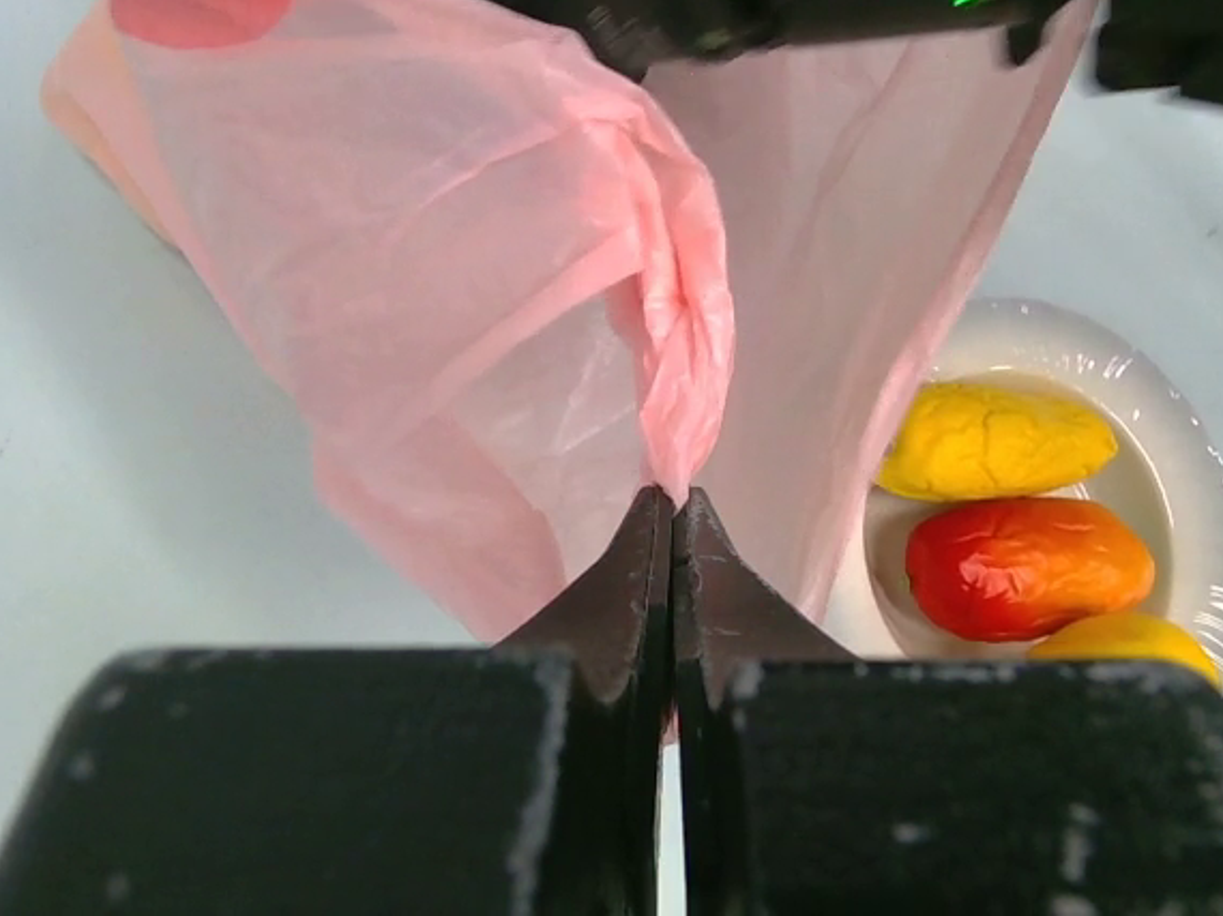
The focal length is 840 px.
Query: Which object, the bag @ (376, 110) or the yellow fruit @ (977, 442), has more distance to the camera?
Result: yellow fruit
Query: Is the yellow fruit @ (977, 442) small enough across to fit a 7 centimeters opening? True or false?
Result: True.
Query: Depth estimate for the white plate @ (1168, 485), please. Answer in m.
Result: 0.366
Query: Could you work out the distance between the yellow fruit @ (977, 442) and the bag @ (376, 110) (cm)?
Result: 23.5
